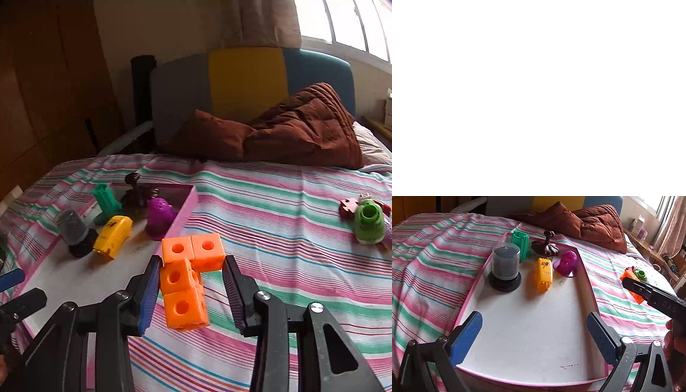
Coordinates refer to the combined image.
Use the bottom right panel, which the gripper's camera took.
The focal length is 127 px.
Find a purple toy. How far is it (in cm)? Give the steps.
Location: (566, 262)
Edges: (562, 276), (568, 250)
Apparent size = √((568 − 562)² + (276 − 250)²) = 27 px
Actual size ≈ 5.6 cm
Depth = focal length × actual size ÷ apparent size = 127 × 5.6 ÷ 27 = 26.3 cm
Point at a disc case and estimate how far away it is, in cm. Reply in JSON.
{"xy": [505, 269], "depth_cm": 18.6}
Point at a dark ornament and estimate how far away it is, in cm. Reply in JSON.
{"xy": [545, 248], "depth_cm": 26.8}
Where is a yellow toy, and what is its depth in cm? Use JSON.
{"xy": [544, 273], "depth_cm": 21.5}
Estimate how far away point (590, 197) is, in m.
0.793
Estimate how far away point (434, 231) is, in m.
0.320
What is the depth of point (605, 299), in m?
0.242
